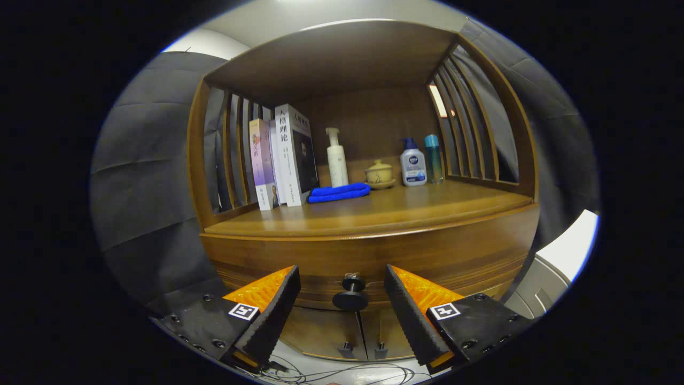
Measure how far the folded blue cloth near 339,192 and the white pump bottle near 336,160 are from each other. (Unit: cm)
10.5 centimeters
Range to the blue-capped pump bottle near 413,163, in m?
0.412 meters
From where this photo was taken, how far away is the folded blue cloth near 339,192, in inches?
15.1 inches
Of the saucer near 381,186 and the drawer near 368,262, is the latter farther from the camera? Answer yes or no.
no
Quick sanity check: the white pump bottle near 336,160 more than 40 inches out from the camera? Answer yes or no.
no
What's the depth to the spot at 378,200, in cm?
31.8 centimeters
